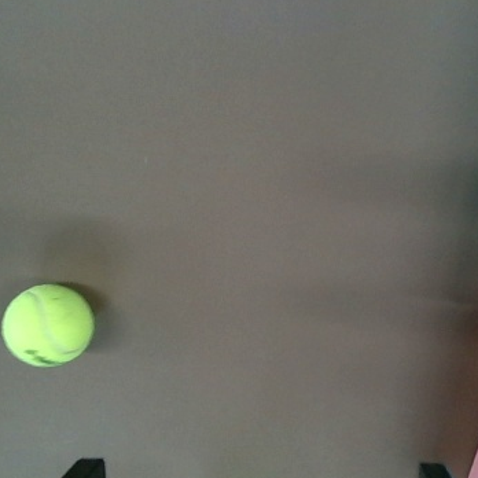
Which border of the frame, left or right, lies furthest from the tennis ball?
Right.
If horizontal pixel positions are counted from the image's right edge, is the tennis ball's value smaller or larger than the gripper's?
Larger.
